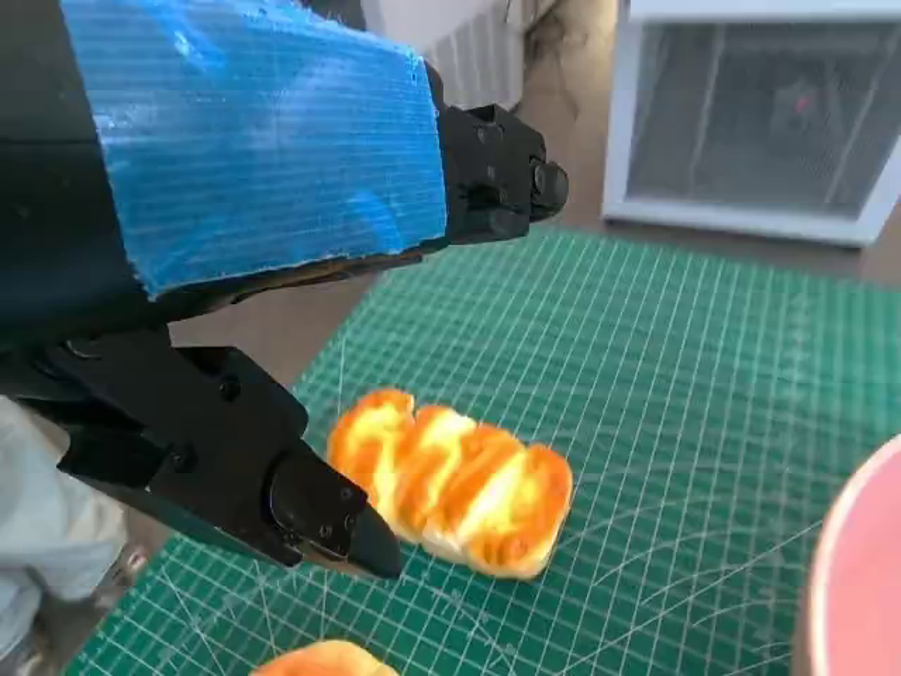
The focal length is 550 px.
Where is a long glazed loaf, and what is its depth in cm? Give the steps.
Position in the image: (455, 485)
Endpoints: (330, 436), (559, 527)
Apparent span = sqrt((559 - 330)^2 + (527 - 436)^2) = 246 px
Physical span: about 10.8 cm
Depth = focal length * physical span / apparent span = 550 * 10.8 / 246 = 24.1 cm
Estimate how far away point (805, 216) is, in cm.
124.1
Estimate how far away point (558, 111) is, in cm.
189.8
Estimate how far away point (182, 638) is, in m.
0.237
